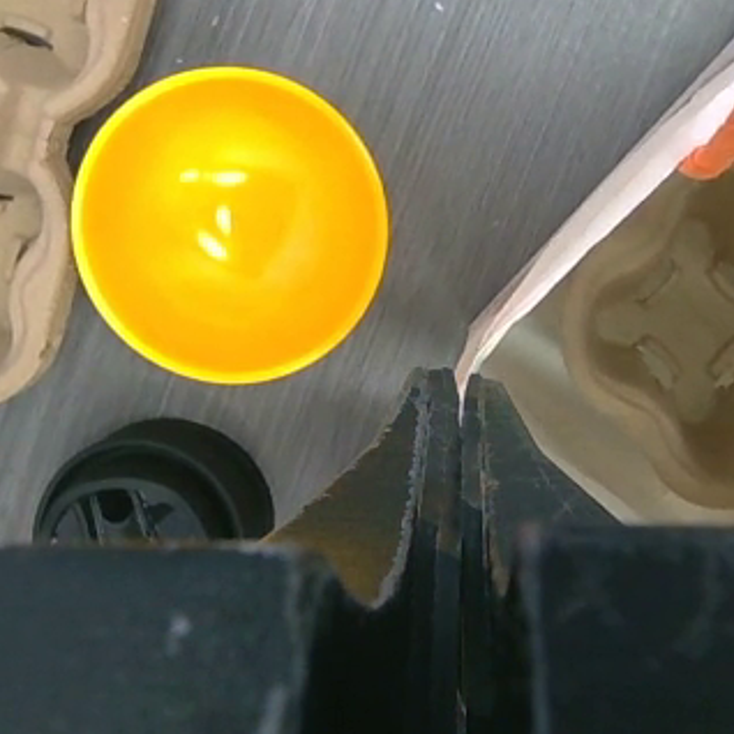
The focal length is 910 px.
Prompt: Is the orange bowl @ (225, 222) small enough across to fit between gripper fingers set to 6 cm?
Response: No.

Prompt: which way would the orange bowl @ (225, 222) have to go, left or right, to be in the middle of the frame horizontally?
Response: Right.

